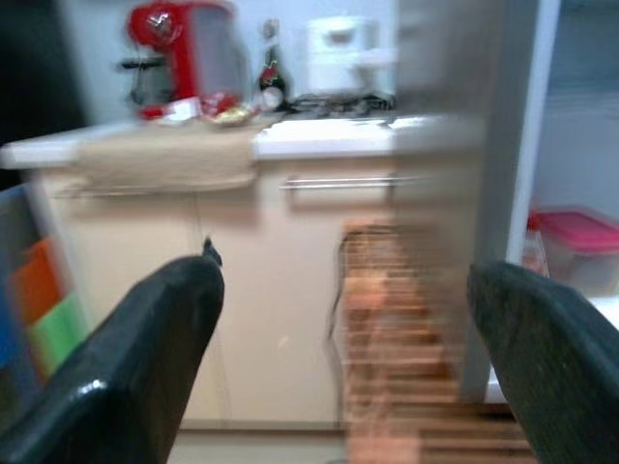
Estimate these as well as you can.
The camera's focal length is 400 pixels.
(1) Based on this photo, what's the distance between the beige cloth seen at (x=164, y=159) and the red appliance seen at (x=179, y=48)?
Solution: Close to 38.4cm.
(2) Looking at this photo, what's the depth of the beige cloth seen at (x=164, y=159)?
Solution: Estimated at 67.7cm.
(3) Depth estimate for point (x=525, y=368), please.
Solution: 7.7cm, roughly.
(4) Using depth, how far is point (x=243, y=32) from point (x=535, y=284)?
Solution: Roughly 112.8cm.
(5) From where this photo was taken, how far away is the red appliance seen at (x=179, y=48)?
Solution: The red appliance seen at (x=179, y=48) sits about 90.6cm away.
